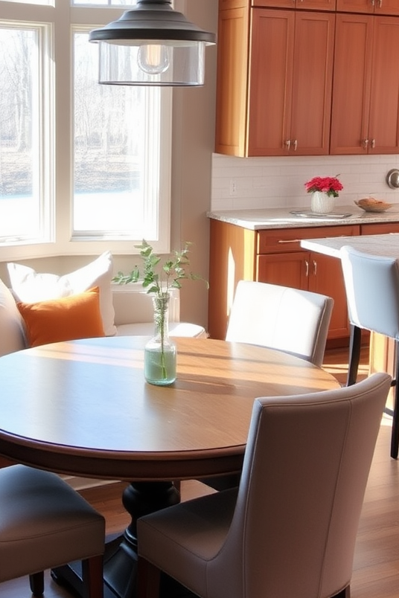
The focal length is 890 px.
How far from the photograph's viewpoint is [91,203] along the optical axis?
204 inches

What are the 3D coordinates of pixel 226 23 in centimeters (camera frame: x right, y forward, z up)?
(17, 550, 173)

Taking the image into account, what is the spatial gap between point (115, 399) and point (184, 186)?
3.01 metres

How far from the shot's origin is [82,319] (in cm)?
412

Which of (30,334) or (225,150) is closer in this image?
(30,334)

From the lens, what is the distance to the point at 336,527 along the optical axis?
91.8 inches

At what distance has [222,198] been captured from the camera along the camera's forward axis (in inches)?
226

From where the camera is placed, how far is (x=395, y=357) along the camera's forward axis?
4.38 m

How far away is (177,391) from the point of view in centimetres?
282

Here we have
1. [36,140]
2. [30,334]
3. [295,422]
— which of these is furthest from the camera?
[36,140]

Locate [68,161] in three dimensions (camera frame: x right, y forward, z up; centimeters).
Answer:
(-74, 499, 78)

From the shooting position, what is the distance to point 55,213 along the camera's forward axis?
5.00 metres

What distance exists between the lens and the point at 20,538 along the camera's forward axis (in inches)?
95.5

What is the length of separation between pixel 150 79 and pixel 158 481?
1192mm

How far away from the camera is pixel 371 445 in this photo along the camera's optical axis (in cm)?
235

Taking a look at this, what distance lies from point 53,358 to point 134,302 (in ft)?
5.16

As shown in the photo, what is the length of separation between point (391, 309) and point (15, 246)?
206cm

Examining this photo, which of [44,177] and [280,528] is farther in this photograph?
[44,177]

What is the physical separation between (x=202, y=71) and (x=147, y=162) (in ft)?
8.27

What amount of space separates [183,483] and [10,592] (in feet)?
3.19

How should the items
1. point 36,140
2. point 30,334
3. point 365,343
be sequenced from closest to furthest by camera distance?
point 30,334 < point 36,140 < point 365,343

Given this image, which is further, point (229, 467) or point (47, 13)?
point (47, 13)

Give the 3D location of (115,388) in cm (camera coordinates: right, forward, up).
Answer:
(-26, 284, -28)
